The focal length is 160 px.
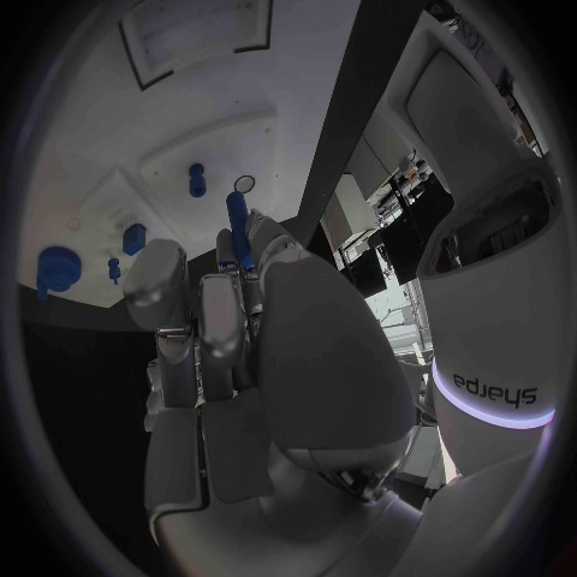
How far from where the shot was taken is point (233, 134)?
97 millimetres

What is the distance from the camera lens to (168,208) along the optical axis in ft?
0.41

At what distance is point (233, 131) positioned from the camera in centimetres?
9.5

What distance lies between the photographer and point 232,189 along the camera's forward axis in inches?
5.80

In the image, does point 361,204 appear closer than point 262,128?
No

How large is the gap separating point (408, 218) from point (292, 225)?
912 millimetres

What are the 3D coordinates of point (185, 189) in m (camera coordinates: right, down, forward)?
(-0.088, -0.070, 0.118)

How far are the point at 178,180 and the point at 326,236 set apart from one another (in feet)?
4.86

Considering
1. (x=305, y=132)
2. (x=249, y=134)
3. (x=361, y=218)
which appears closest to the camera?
(x=249, y=134)

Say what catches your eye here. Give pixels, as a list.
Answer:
- slim blue peg (237, 227)

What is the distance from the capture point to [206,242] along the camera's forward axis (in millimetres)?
208

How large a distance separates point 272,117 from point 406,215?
104.0 cm

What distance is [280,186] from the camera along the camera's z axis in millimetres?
182

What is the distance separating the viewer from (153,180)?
0.305ft

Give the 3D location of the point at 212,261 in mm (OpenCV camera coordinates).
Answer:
(-130, -38, 271)

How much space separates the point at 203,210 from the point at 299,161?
0.11 metres

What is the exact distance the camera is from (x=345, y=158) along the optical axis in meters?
0.18

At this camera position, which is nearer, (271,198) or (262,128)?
(262,128)
